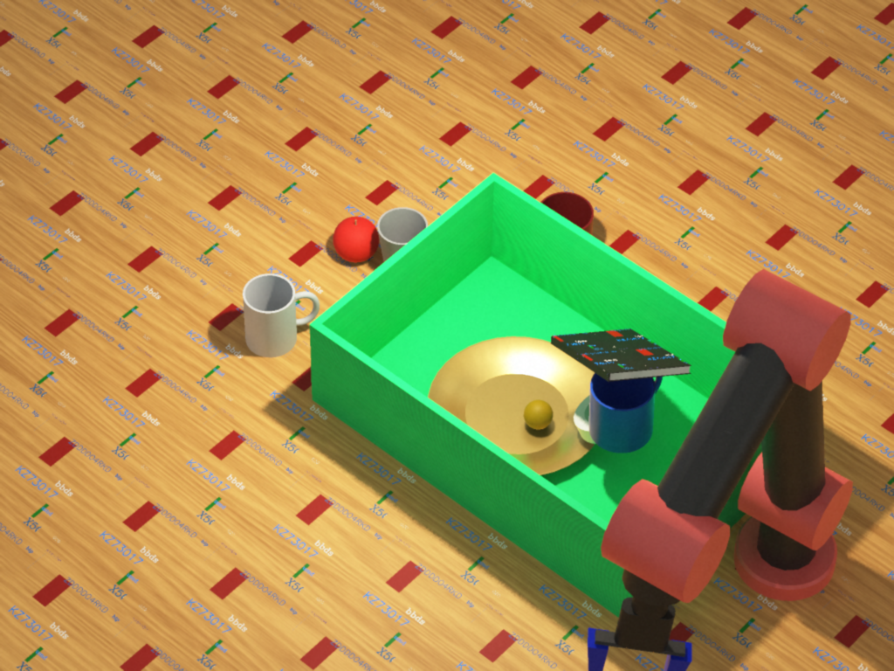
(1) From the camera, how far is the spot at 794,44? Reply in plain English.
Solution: 4.71 m from the camera.
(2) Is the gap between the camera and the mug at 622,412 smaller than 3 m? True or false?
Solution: False.
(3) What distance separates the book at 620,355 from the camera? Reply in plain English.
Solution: Roughly 4.01 m.
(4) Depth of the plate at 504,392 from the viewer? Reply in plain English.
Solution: Close to 4.21 m.
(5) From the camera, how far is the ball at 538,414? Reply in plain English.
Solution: Close to 4.14 m.
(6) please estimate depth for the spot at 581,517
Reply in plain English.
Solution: That's 3.88 m.
